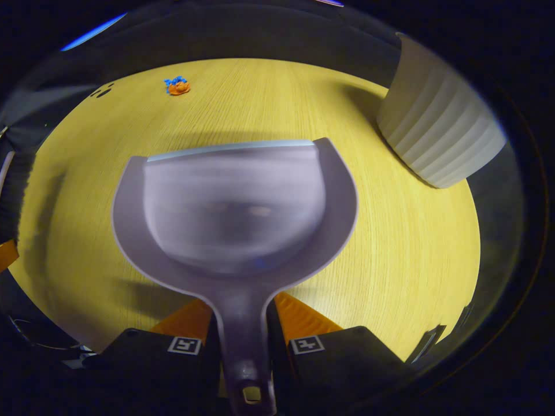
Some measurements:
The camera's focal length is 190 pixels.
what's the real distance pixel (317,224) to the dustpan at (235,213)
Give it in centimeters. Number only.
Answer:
7.2
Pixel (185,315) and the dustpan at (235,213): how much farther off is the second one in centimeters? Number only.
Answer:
6.9
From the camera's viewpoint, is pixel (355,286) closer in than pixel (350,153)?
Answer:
Yes.
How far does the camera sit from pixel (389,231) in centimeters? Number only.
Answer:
17.0
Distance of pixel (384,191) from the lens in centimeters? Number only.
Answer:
18.9
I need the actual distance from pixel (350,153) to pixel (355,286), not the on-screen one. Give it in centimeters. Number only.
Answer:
16.3
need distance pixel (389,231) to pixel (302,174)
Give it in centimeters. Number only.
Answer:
11.6
